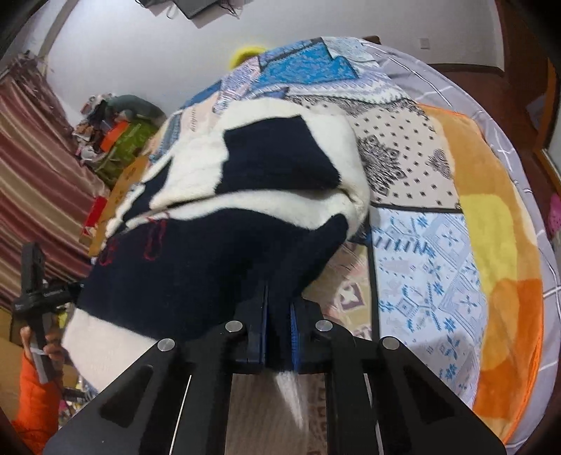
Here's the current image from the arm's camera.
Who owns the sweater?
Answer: I can't tell who owns the sweater from the photo.
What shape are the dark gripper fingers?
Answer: Long and narrow
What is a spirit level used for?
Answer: A spirit level is used to check whether a surface is perfectly horizontal or vertical.
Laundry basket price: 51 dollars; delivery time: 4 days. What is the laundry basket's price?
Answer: The laundry basket's price is 51 dollars.
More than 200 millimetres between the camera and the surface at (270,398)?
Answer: Nope
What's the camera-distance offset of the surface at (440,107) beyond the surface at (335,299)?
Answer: 106 millimetres
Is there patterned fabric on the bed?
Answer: Yes, the bed has patterned fabric on it.
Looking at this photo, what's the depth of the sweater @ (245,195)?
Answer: 173 millimetres
